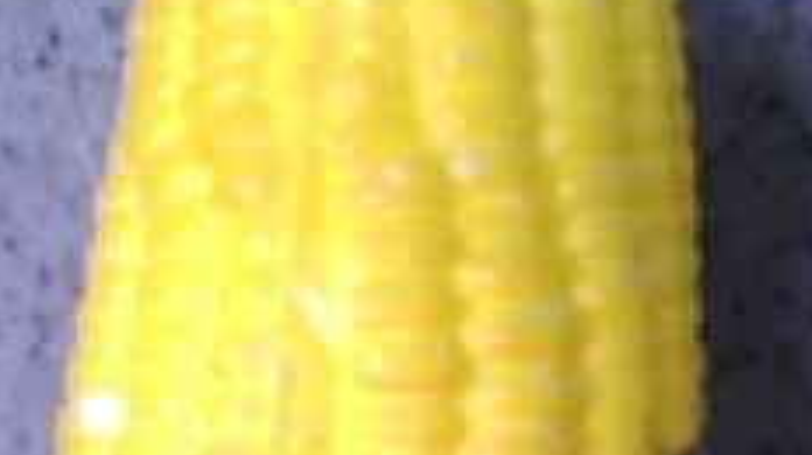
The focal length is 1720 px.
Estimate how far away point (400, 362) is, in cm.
10.1
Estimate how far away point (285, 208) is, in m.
0.11
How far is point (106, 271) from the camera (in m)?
0.12
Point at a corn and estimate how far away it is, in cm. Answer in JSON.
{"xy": [383, 379], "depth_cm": 10.1}
